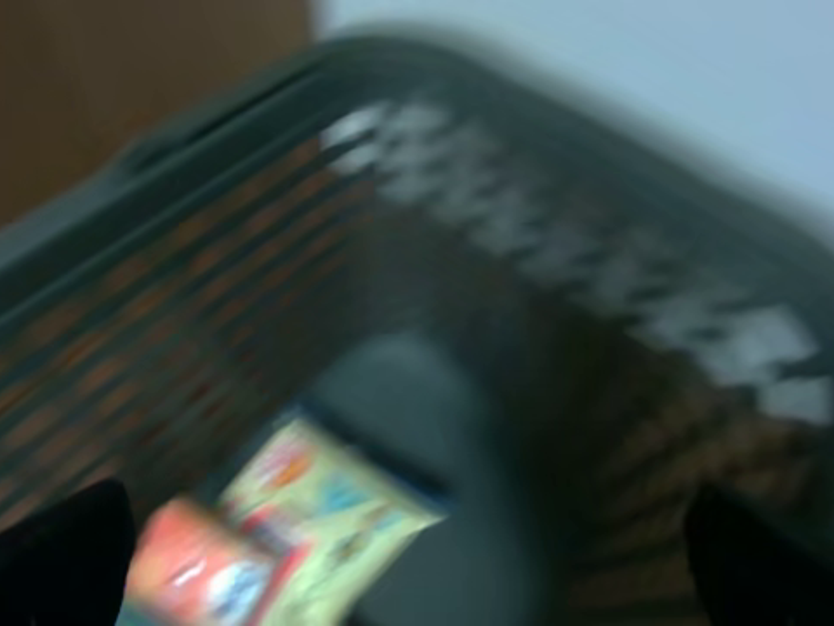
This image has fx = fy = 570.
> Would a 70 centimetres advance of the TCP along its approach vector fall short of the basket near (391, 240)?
No
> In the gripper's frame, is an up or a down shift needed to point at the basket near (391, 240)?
Down
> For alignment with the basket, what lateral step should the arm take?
Left by 0.9 centimetres
